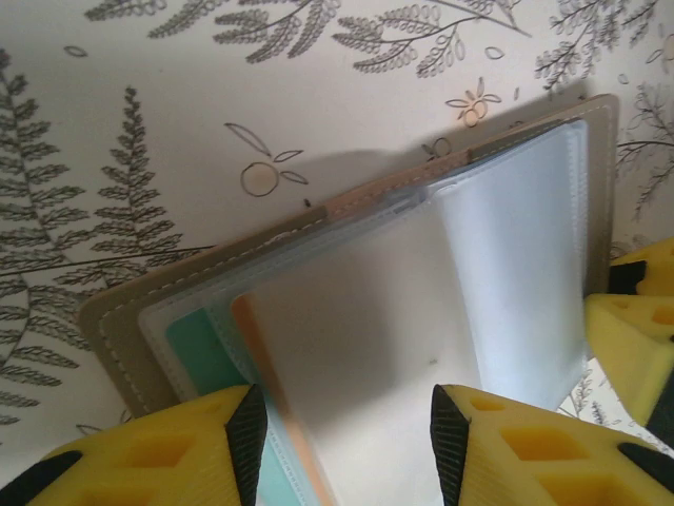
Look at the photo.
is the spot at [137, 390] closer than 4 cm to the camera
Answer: Nope
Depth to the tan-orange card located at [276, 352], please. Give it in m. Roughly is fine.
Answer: 0.10 m
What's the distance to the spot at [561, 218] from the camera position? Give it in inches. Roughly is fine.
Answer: 5 in
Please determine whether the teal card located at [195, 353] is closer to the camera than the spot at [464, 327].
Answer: Yep
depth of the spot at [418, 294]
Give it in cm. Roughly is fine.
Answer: 11 cm
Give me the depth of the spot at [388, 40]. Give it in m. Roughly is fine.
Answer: 0.10 m
